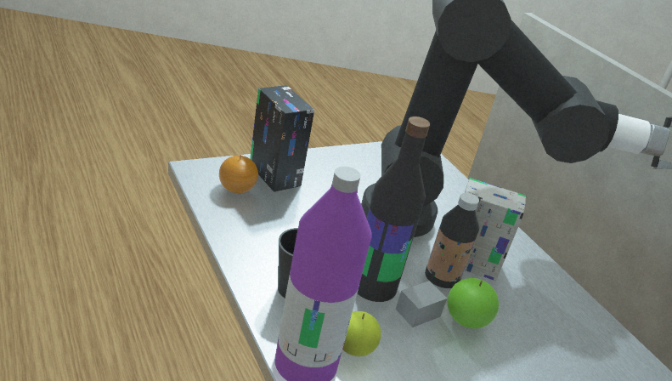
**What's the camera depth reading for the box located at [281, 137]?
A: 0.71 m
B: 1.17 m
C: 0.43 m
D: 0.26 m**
B

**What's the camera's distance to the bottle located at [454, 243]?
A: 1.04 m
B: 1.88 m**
A

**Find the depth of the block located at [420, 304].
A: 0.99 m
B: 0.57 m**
A

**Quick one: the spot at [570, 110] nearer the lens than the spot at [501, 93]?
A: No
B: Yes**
B

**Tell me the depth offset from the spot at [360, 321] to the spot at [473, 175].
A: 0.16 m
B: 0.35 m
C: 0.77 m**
C

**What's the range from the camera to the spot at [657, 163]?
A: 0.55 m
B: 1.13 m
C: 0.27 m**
B

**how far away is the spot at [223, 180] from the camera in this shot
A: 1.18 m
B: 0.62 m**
A

